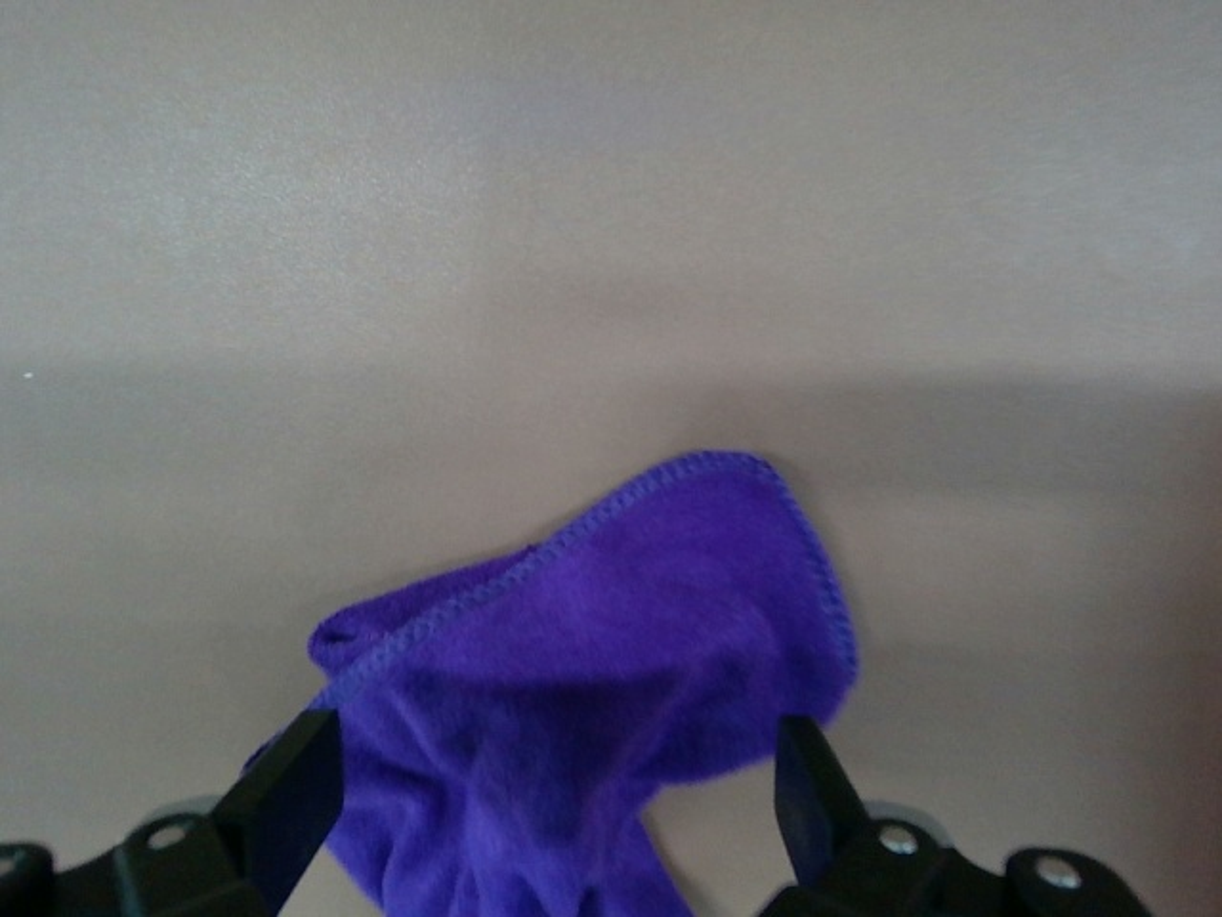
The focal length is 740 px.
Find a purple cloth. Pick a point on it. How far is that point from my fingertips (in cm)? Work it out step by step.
Where the fingertips would meet: at (567, 730), depth ≈ 16.4 cm
Purple cloth: at (520, 696), depth ≈ 17.3 cm
Ahead = object depth − fingertip depth = 17.3 − 16.4 = 0.9 cm
Right of the fingertips ≈ -1.2 cm
Down from the fingertips ≈ -0.5 cm
Straight-line distance = √(ahead² + right² + down²) = √(0.9² + (-1.2)² + (-0.5)²) = 1.6 cm
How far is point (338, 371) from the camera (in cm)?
19.0
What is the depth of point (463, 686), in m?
0.17
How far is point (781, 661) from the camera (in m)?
0.19
